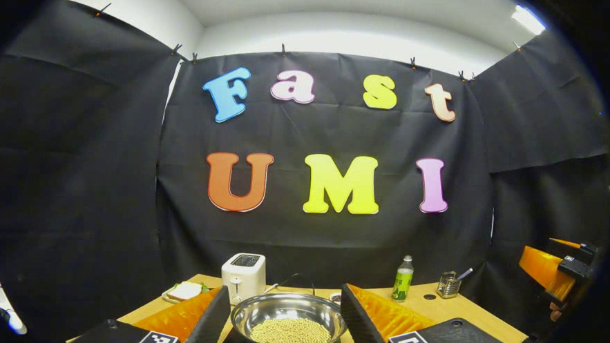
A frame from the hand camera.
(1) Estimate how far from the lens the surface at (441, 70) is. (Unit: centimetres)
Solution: 120.3 centimetres
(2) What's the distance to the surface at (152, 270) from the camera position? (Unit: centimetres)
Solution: 72.5 centimetres
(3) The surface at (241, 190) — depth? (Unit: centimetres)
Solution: 89.5 centimetres
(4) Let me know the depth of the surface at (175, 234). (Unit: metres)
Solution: 0.825 metres
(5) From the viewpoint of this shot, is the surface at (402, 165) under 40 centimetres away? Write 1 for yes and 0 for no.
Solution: 0
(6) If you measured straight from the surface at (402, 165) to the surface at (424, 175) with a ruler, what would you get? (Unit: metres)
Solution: 0.117 metres
